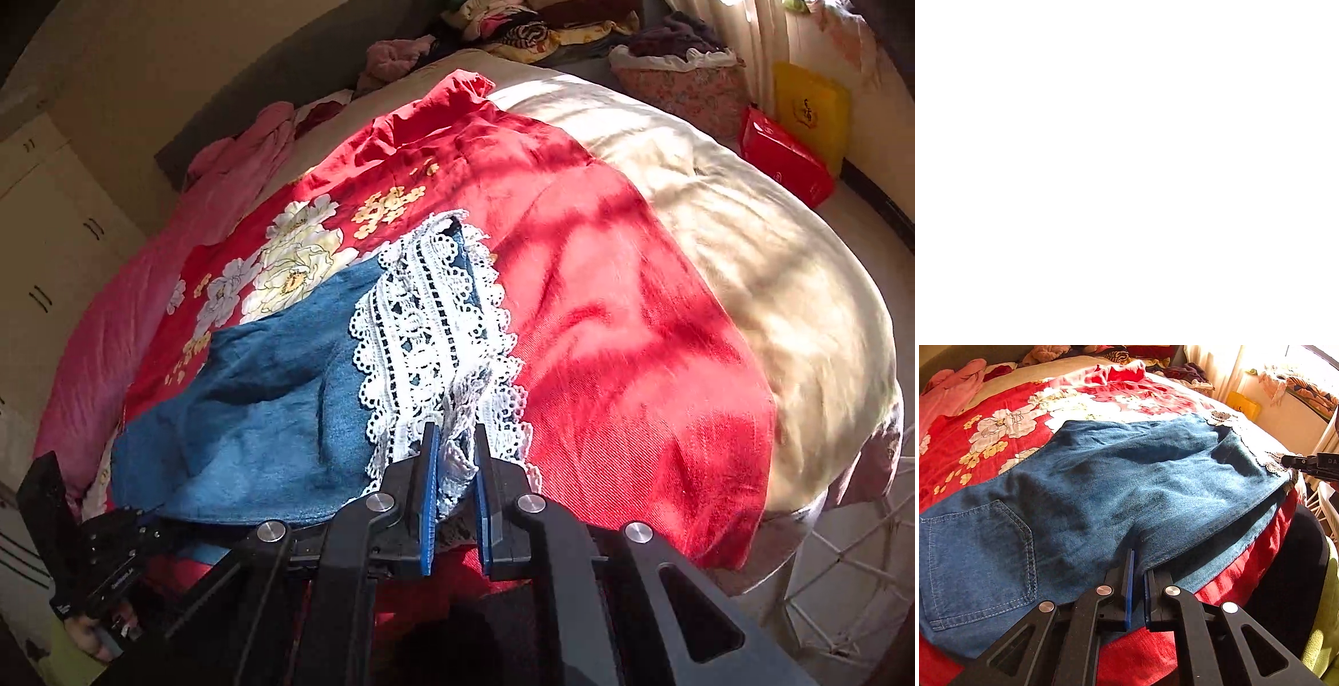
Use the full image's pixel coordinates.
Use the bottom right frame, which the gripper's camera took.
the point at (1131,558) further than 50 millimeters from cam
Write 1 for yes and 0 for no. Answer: 1
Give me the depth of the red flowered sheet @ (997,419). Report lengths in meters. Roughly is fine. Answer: 0.26 meters or so.
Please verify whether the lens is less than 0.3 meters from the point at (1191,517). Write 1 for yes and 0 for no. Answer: 1
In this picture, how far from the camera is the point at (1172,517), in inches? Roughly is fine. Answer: Roughly 5 inches from the viewpoint.
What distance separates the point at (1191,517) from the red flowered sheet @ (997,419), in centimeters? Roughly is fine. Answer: It's about 39 centimeters.
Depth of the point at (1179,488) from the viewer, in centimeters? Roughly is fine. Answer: Depth: 17 centimeters.
